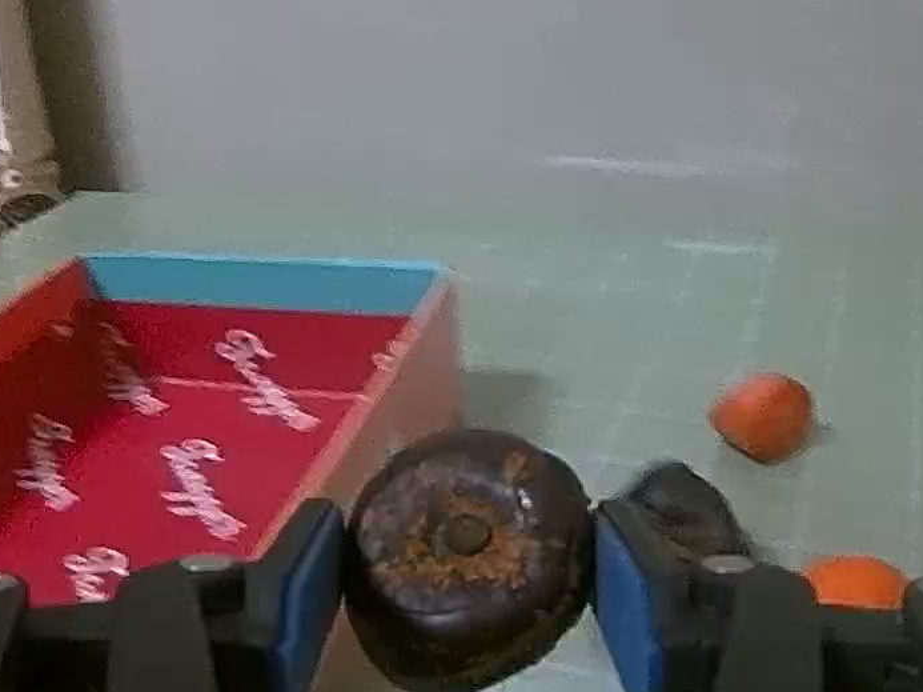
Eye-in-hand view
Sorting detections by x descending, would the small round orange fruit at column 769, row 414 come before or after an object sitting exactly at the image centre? Before.
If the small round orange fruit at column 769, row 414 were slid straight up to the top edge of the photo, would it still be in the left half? No.
